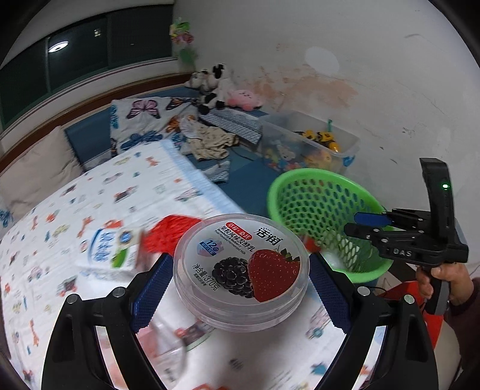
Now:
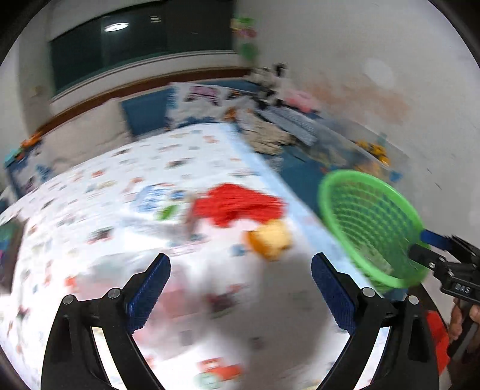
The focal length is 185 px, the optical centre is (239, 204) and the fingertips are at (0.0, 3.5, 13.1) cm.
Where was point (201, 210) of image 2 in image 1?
[151, 248]
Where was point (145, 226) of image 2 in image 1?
[104, 273]
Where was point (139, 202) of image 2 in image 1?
[93, 250]
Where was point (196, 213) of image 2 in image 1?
[145, 252]
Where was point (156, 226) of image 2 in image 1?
[113, 273]
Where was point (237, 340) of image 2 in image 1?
[218, 364]
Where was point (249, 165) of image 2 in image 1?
[193, 185]
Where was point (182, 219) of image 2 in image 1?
[132, 264]
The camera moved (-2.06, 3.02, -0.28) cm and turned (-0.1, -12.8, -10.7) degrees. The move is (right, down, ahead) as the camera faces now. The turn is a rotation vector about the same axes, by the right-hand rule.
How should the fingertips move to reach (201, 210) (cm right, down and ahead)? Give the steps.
In image 1: (151, 248)
Lens distortion: too large to triangulate
Depth by eye ≈ 22.7 cm
Right of the camera = (x − centre x) × depth ÷ focal length = (201 − 239) × 22.7 ÷ 185 = -4.7 cm
Down from the camera = (y − centre y) × depth ÷ focal length = (210 − 204) × 22.7 ÷ 185 = 0.7 cm
From the fingertips = (right, down, depth) − fingertips = (-4.7, 0.7, 22.7) − (0.0, 3.5, 13.1) = (-4.7, -2.8, 9.6) cm
Between the fingers? no
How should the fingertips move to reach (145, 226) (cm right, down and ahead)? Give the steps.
In image 1: (104, 273)
Lens distortion: too large to triangulate
Depth by eye ≈ 21.4 cm
Right of the camera ≈ -12.0 cm
Down from the camera ≈ 2.8 cm
From the fingertips = (right, down, depth) − fingertips = (-12.0, 2.8, 21.4) − (0.0, 3.5, 13.1) = (-12.0, -0.7, 8.3) cm
Between the fingers? no
